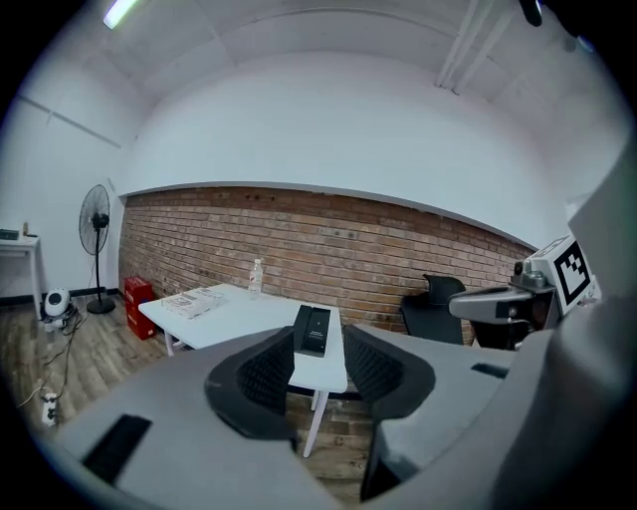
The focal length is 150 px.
distance camera to the spot at pixel 412,287: 85.4 cm.
distance camera to the spot at pixel 261,219: 94.5 cm.
the spot at pixel 343,212 depth (from camera): 90.0 cm.
the spot at pixel 343,212 ↔ the spot at pixel 254,128 distance: 85.9 cm.
range to the spot at pixel 200,133: 86.0 cm.
dist the spot at pixel 200,133 to the spot at pixel 412,287: 201.1 cm.
camera depth of the spot at pixel 194,252: 99.3 cm.
